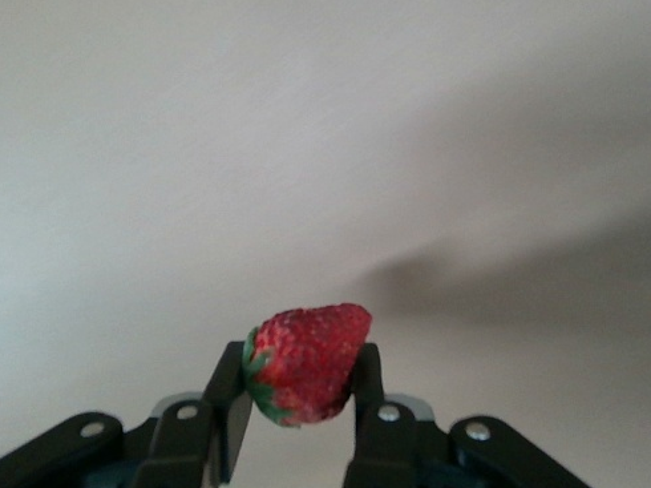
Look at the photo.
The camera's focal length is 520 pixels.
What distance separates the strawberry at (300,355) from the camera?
approximately 14 cm

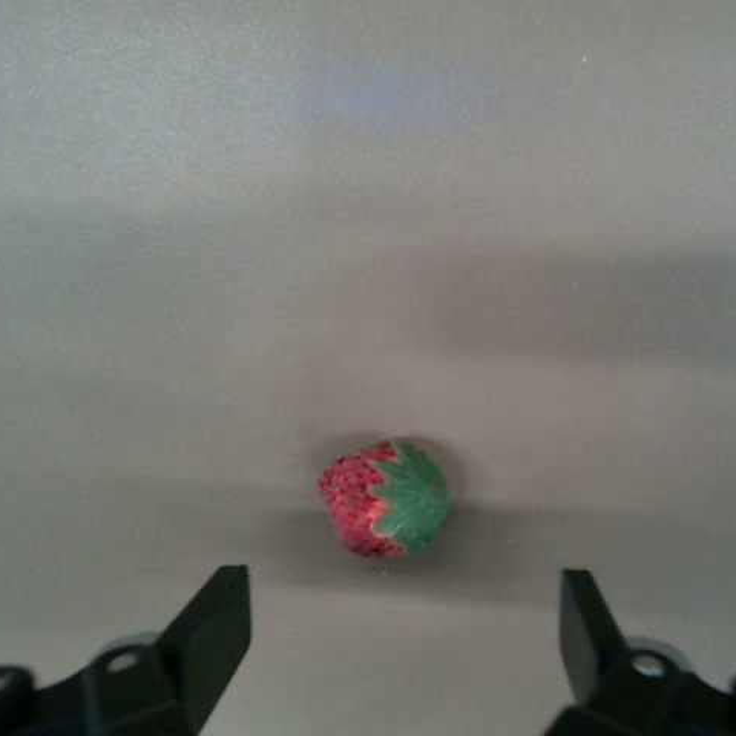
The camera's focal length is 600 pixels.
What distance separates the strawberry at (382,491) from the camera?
approximately 16 cm

